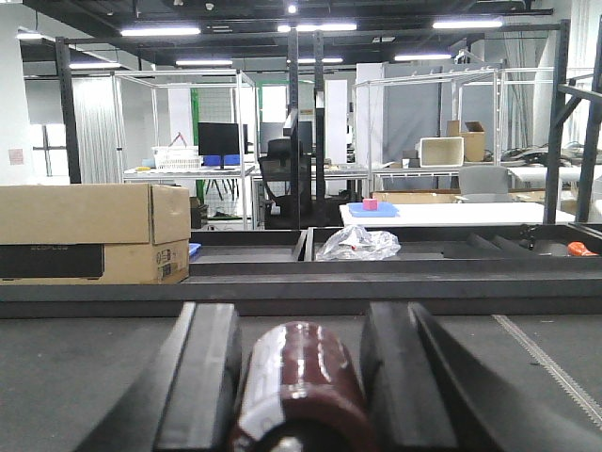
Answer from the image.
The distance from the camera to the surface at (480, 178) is 2.867 meters.
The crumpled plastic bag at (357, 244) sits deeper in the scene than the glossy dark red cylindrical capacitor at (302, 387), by 1.502 meters.
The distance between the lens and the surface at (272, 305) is 0.990 meters.
